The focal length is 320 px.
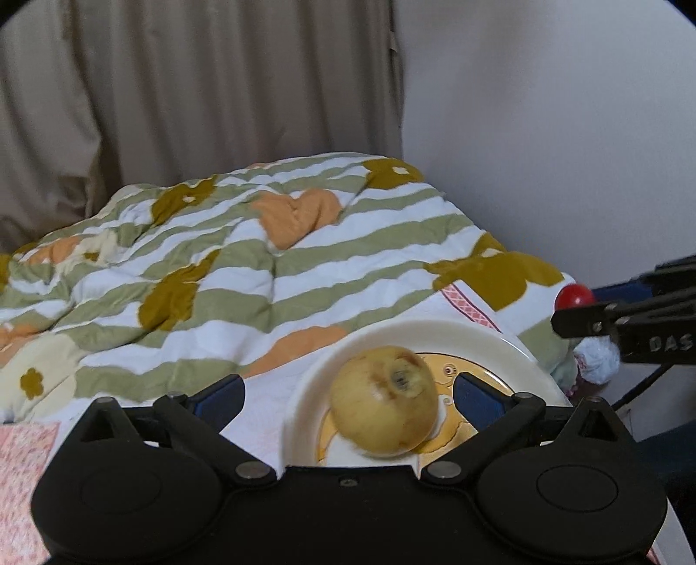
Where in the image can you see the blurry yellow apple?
(385, 411)

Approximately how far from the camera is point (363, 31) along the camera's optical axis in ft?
2.920

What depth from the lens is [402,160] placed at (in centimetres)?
121.1

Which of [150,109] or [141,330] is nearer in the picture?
[141,330]

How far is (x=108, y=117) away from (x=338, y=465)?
1.235 meters

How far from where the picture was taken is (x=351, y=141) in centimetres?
125.7

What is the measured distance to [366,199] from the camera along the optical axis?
80.8 cm

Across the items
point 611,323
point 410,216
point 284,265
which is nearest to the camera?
point 611,323

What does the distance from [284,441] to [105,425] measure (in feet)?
0.413

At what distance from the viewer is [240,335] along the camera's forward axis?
0.489 metres

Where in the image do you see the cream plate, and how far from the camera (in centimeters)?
[435,333], 25.6 centimeters

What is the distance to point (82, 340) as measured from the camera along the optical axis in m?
0.482

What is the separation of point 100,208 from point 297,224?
847 millimetres

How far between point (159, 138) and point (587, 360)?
1.473m

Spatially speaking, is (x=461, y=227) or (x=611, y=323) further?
(x=461, y=227)

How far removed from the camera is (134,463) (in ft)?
0.176

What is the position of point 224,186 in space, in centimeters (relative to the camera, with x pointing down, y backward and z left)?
(-35.5, -89.0, 37.5)

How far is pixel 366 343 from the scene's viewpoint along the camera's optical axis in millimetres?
247

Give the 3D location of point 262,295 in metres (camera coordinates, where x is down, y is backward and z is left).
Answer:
(-0.014, -0.574, 0.154)
